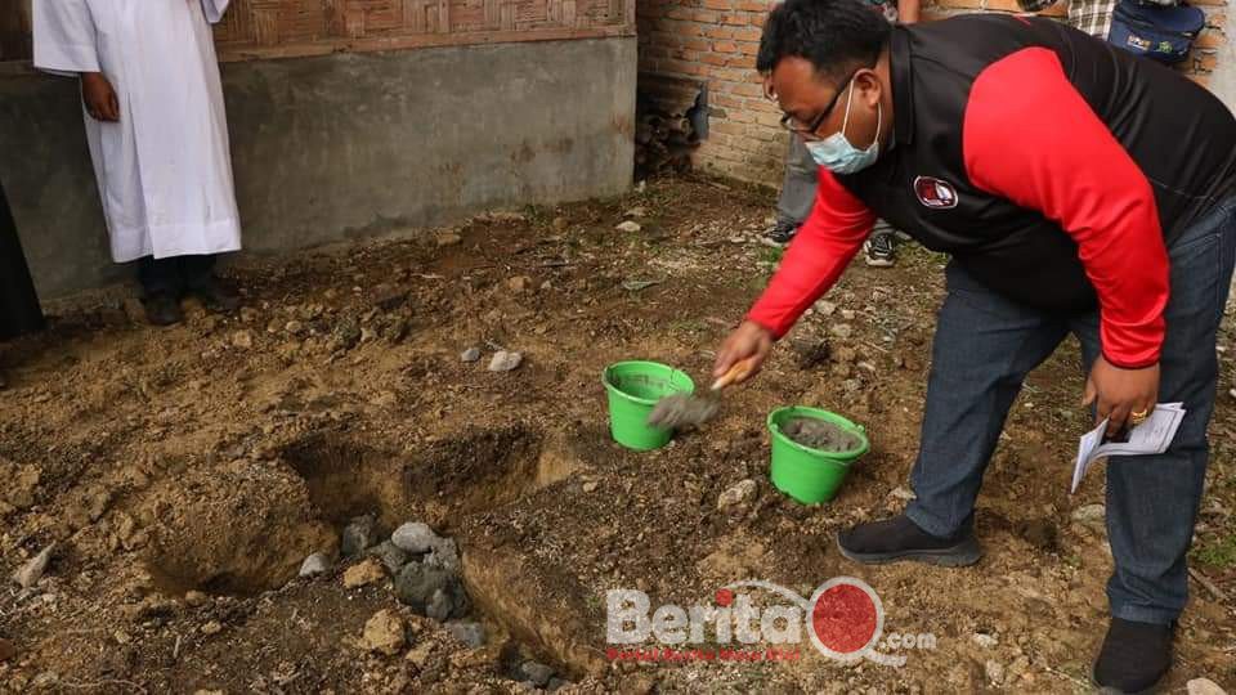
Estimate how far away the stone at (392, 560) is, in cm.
278.1
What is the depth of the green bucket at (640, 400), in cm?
309.2
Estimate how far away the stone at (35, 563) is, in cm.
243.2
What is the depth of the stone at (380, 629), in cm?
228.7
